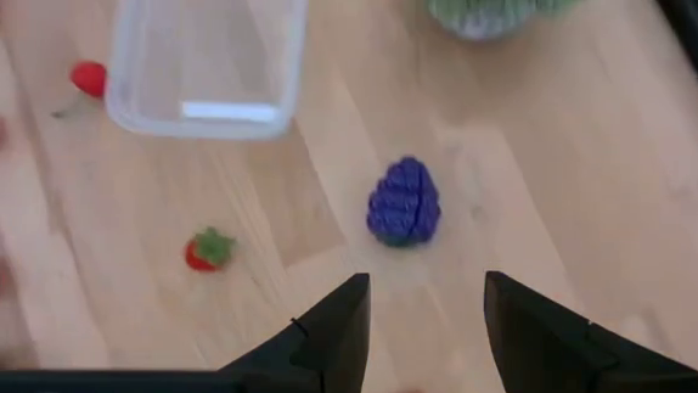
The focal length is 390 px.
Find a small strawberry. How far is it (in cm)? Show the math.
Position in the image: (207, 251)
Opposite edges: (197, 270), (218, 233)
Size in the image = √((218 - 197)² + (270 - 233)²) = 43 px
True size ≈ 2.9 cm
Depth = focal length · true size / size in the image = 390 · 2.9 / 43 = 26.3 cm
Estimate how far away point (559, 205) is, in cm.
29.1
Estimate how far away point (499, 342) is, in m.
0.09
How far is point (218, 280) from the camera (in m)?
0.29
